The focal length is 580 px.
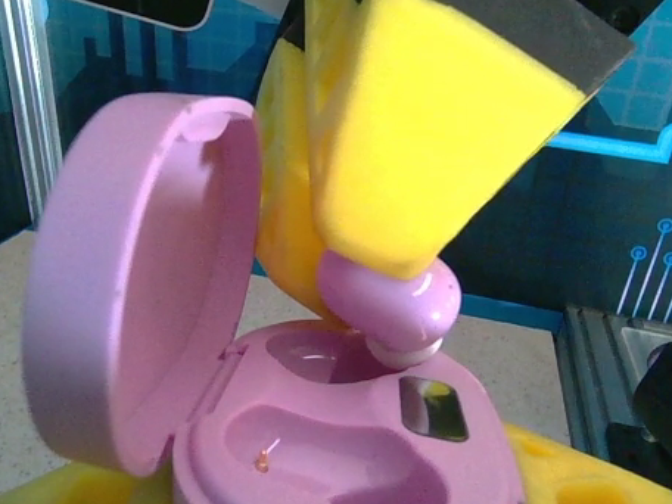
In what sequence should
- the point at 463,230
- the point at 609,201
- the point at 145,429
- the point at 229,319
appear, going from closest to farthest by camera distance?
the point at 145,429
the point at 229,319
the point at 609,201
the point at 463,230

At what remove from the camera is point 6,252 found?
0.731m

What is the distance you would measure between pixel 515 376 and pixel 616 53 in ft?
1.775

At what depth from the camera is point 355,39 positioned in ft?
0.240

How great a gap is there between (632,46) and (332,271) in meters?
0.061

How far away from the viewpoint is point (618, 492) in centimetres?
6.6

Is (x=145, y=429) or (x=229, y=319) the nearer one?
(x=145, y=429)

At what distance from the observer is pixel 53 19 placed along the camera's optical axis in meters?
0.721

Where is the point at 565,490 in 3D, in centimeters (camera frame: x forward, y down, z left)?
(6.6, 2.7, -2.6)

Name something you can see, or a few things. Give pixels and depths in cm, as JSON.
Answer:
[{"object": "pink earbud", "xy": [385, 302], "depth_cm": 7.6}, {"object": "pink charging case", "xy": [339, 476], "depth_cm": 6.5}]

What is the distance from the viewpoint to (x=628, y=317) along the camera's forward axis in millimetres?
700

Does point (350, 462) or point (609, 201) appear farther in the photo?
point (609, 201)

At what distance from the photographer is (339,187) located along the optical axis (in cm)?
7.3

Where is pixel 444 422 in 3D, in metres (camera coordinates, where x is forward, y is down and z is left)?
(0.070, 0.021, -0.013)

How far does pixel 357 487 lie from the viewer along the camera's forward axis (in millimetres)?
64

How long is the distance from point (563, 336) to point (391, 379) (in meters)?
0.657

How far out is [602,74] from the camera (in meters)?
0.080
